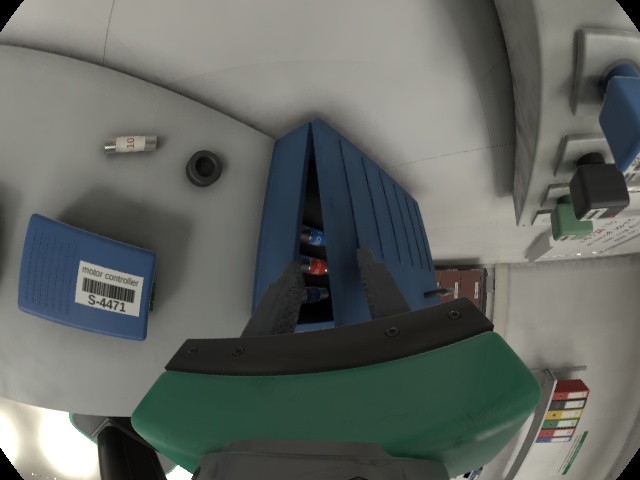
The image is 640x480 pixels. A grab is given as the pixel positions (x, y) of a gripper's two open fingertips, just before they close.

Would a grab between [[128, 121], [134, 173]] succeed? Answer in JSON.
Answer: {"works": true}

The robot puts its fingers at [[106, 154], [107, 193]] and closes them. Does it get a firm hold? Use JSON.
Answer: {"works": false, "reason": "finger_hits_object"}

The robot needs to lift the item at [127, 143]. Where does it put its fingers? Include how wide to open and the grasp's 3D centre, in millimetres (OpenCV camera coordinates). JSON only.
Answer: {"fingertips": [[129, 164], [131, 129]], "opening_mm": 36, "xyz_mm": [-171, -84, 144]}

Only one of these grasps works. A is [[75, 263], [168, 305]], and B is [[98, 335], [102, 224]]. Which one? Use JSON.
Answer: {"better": "B", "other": "finger_hits_object"}

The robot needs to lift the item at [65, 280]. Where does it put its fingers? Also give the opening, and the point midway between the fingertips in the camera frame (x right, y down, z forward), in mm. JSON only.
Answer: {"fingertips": [[84, 333], [100, 222]], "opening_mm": 89, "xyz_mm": [-176, 29, 110]}

